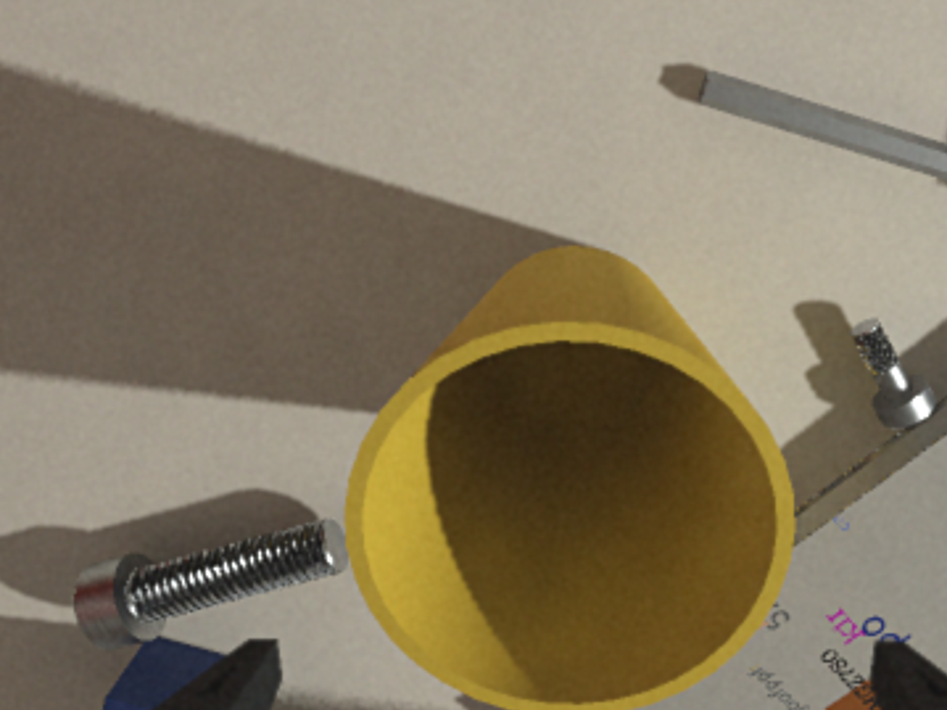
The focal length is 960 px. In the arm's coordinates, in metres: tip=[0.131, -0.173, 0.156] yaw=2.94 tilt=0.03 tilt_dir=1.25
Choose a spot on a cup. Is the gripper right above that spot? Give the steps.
Cup: pixel (571, 500)
Spot straight below the gripper: (581, 293)
Gap right in the picture ≈ -0.003 m
Gap up in the picture ≈ -0.041 m
Picture right, in the arm's axes = (cos(yaw), sin(yaw)) = (cos(2.94), sin(2.94)) = (-0.980, 0.200)
Picture up, in the arm's axes = (-sin(yaw), cos(yaw)) = (-0.200, -0.980)
Move = gap right × picture right + gap up × picture up = -0.003 × (-0.980, 0.200) + (-0.041) × (-0.200, -0.980) = (0.011, 0.040) m
Target = tip + move = (0.131, -0.173) + (0.011, 0.040) = (0.142, -0.133) m
Distance to move = √(0.011² + 0.040²) = 0.041 m
Lined up (within 0.02 m)? 0.041 ≥ 0.02, so no
